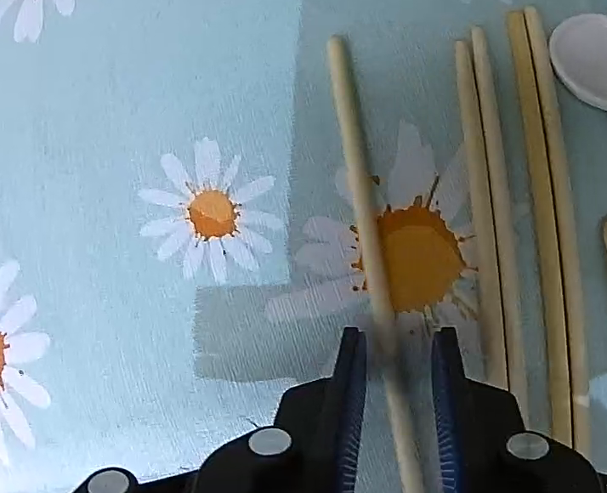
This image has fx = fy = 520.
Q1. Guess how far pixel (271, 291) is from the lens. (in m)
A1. 0.134

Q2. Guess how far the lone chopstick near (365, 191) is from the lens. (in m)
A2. 0.133

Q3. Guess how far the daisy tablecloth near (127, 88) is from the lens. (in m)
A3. 0.142

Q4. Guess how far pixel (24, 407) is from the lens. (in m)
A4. 0.139

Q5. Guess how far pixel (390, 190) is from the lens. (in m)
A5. 0.132

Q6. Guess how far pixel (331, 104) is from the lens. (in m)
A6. 0.136

